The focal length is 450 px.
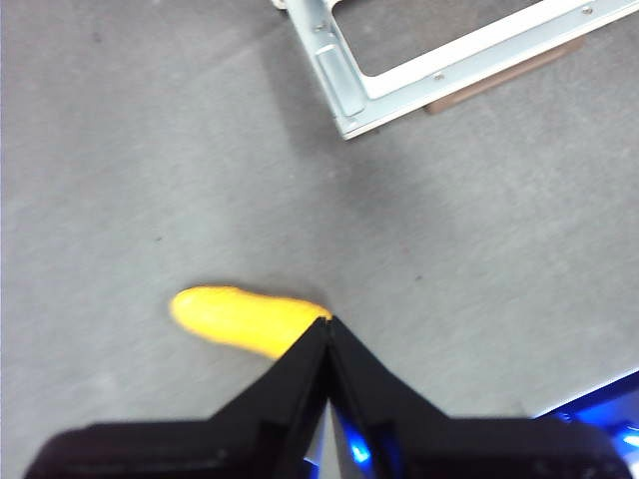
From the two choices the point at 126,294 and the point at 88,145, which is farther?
the point at 88,145

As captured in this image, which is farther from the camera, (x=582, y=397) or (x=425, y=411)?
(x=582, y=397)

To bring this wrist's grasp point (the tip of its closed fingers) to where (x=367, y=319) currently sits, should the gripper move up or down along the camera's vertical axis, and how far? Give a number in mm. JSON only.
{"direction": "down", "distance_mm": 34}

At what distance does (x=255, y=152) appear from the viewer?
16.48 inches

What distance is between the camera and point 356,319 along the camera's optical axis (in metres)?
0.363

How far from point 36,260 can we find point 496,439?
47.9cm

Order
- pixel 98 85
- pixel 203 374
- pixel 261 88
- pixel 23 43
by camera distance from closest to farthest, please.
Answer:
pixel 203 374
pixel 261 88
pixel 98 85
pixel 23 43

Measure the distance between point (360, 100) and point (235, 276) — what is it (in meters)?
0.180

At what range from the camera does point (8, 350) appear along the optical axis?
0.413 m

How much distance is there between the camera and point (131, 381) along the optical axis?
0.385 m

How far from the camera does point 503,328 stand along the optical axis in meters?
0.342

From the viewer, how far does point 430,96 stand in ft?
1.125

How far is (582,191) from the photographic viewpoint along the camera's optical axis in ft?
1.171

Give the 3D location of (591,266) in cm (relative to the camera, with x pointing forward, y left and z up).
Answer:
(34.2, -19.8, -2.0)

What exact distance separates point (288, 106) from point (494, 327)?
0.265m

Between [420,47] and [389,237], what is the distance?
0.595ft

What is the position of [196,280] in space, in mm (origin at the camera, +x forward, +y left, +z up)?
(397, 114, -36)

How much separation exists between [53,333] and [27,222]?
117 millimetres

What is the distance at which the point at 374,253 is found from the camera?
37.4cm

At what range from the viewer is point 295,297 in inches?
14.84

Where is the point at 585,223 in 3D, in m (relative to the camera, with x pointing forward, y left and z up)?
(0.350, -0.199, 0.013)

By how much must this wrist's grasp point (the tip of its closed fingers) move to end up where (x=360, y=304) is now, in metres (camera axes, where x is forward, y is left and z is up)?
(0.243, -0.026, -0.023)

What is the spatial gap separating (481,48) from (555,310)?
0.206m

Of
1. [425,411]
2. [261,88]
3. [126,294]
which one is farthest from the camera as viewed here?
[261,88]

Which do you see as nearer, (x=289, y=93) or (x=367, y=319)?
(x=367, y=319)

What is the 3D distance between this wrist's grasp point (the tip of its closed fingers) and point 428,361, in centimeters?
24.4

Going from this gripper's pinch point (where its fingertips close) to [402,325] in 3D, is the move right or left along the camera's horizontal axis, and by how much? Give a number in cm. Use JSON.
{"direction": "right", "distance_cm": 5.8}
